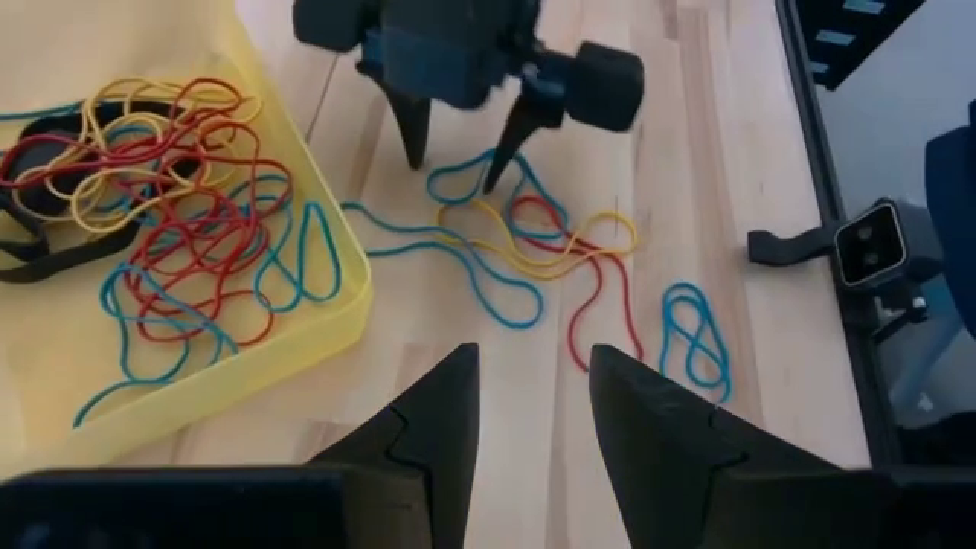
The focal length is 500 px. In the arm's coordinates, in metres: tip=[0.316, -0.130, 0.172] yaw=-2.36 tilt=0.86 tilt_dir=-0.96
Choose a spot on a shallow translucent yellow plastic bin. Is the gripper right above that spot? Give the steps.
Shallow translucent yellow plastic bin: at (80, 44)
Spot straight below the gripper: (452, 469)
Gap right in the picture: about -0.267 m
Gap up in the picture: about 0.268 m
Picture right, in the arm's axes = (cos(yaw), sin(yaw)) = (cos(-2.36), sin(-2.36)) = (-0.710, -0.704)
Picture up, in the arm's axes = (-sin(yaw), cos(yaw)) = (0.704, -0.710)
Move = gap right * picture right + gap up * picture up = -0.267 * (-0.710, -0.704) + 0.268 * (0.704, -0.710) = (0.378, -0.002) m
New position = tip + move = (0.316, -0.130) + (0.378, -0.002) = (0.694, -0.132) m
Length of the move = sqrt(0.378^2 + (-0.002)^2) = 0.378 m
Lined up (within 0.02 m)? 0.378 >= 0.02, so no
